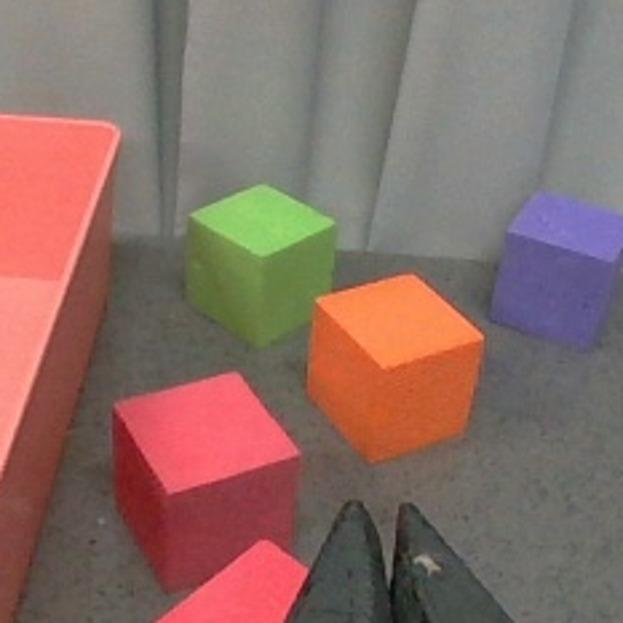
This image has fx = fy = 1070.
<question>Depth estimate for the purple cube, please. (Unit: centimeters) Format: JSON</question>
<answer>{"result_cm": 59.5}</answer>
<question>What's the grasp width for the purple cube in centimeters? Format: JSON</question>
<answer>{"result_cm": 6.3}</answer>
